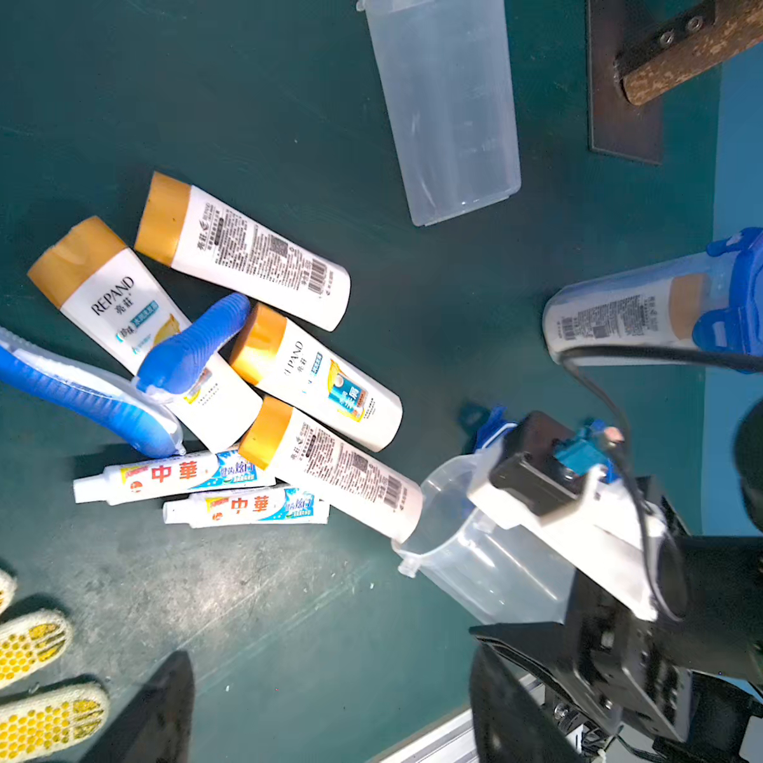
Query: Can I get the width of the bottle at pixel <197, 234>, in millimetres? Just the number.
Result: 36
Query: Which is more close to camera, the blue lid at pixel <744, 329> or the yellow cap at pixel <163, 218>?
Result: yellow cap
Query: How long is it, the bottle at pixel <197, 234>, in millimetres? Just the number.
Result: 116
